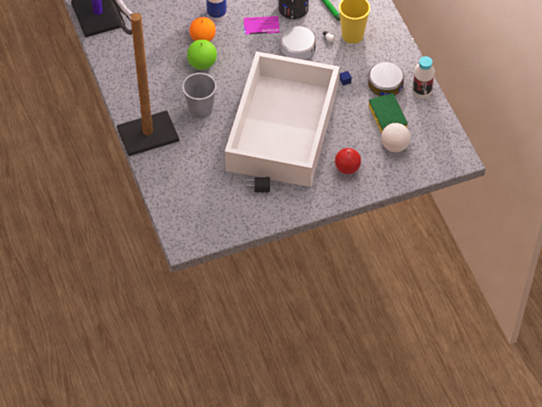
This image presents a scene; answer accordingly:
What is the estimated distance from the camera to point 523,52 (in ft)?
12.058

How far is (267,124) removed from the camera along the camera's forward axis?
3674 mm

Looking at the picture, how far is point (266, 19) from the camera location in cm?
386.0

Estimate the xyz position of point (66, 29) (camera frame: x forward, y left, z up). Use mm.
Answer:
(5043, 657, 559)

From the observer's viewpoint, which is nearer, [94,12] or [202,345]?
[94,12]

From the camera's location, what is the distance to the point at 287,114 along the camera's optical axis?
3690 mm

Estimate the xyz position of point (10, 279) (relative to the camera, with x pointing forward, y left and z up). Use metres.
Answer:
(4.508, 0.747, -0.217)

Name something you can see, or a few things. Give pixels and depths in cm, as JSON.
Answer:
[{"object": "bottle", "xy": [423, 78], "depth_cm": 365.9}, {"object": "card", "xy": [261, 25], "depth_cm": 385.1}]

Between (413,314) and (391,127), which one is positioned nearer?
(391,127)

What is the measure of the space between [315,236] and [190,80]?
1.056 metres

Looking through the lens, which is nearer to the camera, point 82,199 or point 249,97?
point 249,97

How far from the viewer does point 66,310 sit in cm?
444.9

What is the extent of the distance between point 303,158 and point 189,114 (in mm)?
297

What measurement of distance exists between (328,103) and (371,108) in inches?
4.96

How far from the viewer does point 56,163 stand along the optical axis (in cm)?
474.2

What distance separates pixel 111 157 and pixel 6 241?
41.9cm

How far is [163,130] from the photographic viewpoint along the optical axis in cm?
364.9

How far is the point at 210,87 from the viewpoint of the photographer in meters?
3.670
